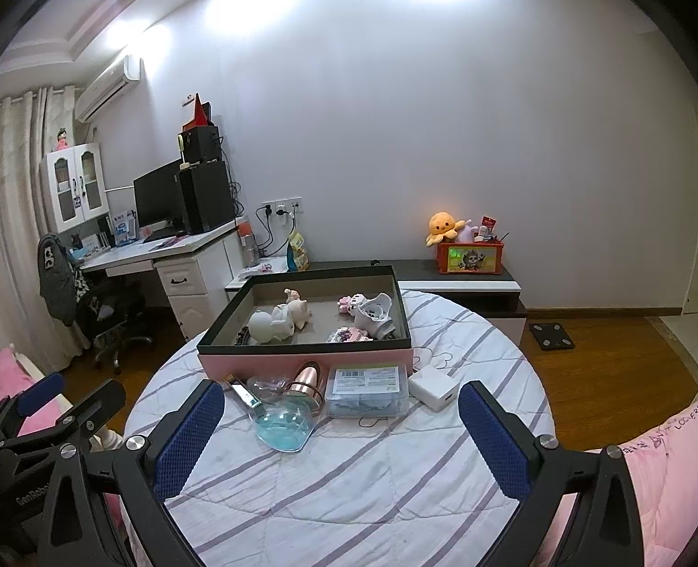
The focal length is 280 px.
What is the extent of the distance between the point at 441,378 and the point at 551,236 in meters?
1.569

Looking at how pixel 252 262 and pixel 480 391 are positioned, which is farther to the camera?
pixel 252 262

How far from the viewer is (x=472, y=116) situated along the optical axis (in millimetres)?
1178

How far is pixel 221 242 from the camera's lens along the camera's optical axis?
1.372 meters

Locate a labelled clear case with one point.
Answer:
(368,392)

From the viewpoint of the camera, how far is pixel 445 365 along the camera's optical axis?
0.340 metres

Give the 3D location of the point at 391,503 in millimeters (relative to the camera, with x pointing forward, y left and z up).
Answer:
(183, -38, -185)

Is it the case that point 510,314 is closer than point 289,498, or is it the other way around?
point 289,498

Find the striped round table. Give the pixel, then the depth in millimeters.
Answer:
(345, 469), 221 millimeters

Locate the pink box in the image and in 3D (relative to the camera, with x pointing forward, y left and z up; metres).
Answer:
[304, 353], at (0.321, 0.053, -0.082)

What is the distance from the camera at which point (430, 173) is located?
135.2cm

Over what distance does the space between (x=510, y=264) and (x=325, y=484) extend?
1.618 m

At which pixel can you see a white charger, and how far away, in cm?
(433,386), 28.5 cm

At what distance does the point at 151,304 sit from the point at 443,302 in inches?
99.05

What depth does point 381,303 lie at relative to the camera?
41.1cm

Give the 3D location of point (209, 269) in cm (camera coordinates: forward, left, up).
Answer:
(127.1, 68.6, 7.6)

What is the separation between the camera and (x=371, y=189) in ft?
4.727

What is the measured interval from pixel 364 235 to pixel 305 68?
1.033m

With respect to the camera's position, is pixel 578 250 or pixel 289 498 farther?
pixel 578 250

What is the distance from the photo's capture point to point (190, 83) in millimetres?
1270

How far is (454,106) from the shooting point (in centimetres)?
117.7
